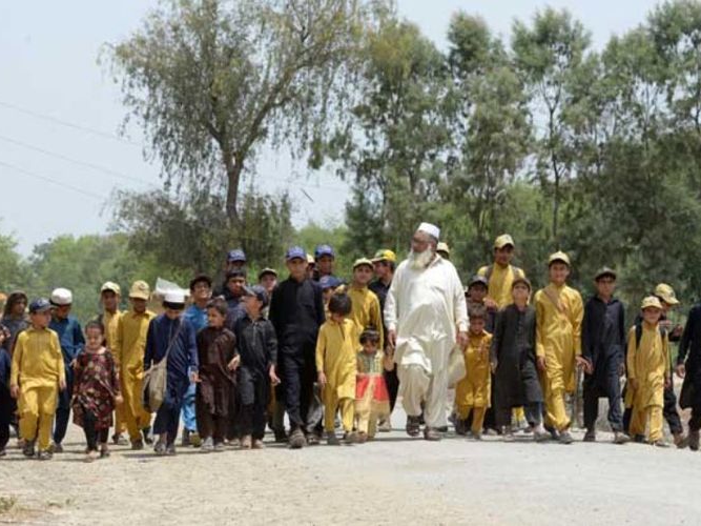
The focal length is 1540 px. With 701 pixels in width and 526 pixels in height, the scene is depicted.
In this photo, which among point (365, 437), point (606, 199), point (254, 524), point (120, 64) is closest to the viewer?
point (254, 524)

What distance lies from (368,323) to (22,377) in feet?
11.3

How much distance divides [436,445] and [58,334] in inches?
160

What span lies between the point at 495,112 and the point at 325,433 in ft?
112

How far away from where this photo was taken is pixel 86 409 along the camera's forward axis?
1370 centimetres

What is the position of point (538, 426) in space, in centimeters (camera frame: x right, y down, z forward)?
(179, 156, 1470)

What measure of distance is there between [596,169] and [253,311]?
36.1 meters

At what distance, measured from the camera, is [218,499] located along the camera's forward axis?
1071 cm

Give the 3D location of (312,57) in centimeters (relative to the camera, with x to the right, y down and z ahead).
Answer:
(-106, -578, 4344)

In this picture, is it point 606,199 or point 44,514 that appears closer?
point 44,514

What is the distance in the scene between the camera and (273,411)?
15307 mm

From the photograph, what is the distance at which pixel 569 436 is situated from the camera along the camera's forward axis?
14495mm

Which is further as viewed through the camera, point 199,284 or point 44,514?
point 199,284

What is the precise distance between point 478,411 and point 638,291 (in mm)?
32771

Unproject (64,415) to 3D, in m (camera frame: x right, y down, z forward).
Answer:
(-2.76, 1.47, 14.93)

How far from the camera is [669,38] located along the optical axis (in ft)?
157

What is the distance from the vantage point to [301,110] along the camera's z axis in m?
43.4

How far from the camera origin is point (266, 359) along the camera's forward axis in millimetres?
14502

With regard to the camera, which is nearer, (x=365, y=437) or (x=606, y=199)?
(x=365, y=437)

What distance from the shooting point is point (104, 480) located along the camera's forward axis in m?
12.1

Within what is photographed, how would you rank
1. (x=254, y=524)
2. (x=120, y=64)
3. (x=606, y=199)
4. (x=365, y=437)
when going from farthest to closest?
1. (x=606, y=199)
2. (x=120, y=64)
3. (x=365, y=437)
4. (x=254, y=524)

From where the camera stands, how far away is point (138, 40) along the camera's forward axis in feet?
138

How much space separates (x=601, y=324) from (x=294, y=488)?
4.83 meters
